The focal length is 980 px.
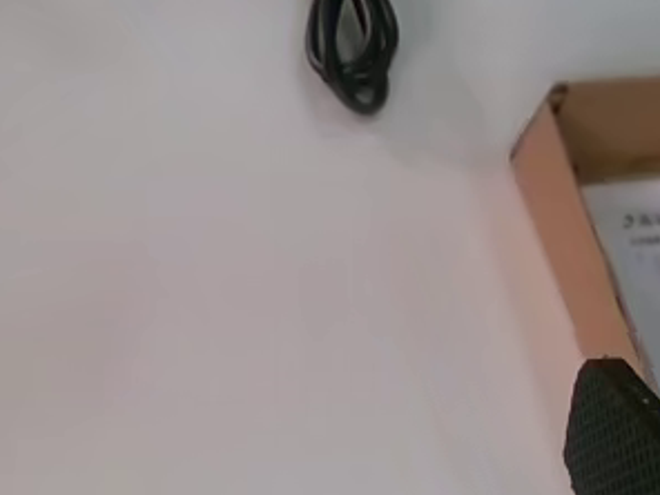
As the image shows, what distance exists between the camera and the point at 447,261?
453 millimetres

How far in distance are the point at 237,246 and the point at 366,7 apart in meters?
0.139

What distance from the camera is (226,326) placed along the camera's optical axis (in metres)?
0.408

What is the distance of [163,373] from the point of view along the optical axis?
15.36 inches

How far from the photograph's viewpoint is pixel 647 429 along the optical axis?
131 millimetres

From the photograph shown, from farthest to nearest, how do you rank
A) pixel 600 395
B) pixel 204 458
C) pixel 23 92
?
1. pixel 23 92
2. pixel 204 458
3. pixel 600 395

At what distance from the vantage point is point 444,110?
50.3 cm

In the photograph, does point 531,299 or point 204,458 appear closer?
point 204,458

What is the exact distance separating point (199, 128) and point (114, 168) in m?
0.047

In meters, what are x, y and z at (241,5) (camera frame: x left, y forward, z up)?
(0.047, 0.510, 0.123)

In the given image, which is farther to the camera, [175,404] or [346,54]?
[346,54]

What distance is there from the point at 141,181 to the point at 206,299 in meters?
0.066

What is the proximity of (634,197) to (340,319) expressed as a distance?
0.562ft

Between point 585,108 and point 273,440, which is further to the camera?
point 585,108

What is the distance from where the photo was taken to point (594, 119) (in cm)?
47.1

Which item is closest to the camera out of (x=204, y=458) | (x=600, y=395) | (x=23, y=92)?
(x=600, y=395)

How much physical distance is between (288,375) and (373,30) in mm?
178

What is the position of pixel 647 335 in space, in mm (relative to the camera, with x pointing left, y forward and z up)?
(-141, 458, -41)

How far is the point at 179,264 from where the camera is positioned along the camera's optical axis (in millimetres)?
419

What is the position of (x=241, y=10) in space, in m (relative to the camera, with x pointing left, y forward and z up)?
(0.047, 0.509, 0.121)

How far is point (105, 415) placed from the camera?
374 mm

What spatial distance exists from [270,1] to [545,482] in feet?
0.908

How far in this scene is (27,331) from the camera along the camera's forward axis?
1.264ft
